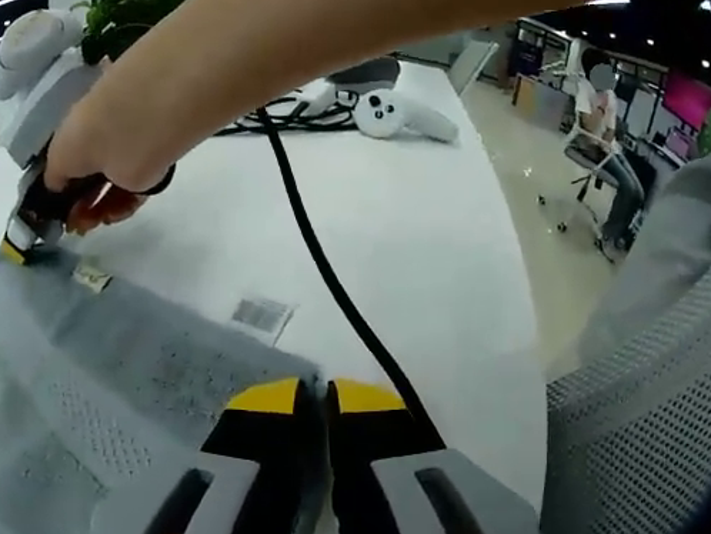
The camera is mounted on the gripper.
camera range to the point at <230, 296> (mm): 158
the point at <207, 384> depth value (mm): 119
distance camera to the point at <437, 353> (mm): 149
